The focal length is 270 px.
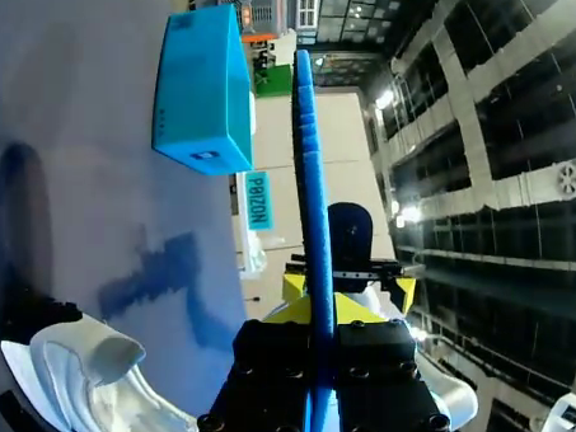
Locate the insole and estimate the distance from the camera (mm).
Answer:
[310,198], 86 mm

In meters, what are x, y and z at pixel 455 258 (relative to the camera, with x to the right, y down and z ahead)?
(3.566, 1.004, 4.944)

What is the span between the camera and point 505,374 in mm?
3347

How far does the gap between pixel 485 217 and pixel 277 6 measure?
4849 mm

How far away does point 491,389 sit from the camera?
11.683 ft

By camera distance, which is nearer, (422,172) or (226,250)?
(226,250)

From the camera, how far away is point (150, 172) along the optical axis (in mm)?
408

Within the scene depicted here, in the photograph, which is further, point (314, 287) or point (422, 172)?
point (422, 172)

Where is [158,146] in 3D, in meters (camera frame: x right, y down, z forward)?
(-0.228, -0.113, 0.417)

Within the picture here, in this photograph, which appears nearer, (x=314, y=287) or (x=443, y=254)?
(x=314, y=287)

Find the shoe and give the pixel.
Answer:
(99, 378)

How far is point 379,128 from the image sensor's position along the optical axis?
6.756 m

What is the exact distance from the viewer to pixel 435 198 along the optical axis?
17.423ft

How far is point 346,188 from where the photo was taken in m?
2.492

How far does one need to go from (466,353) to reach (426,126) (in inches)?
210.44

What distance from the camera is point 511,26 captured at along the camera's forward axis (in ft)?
7.367

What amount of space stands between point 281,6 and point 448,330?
7.030 metres

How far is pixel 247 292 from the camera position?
7.086 feet

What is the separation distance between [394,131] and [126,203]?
7229mm
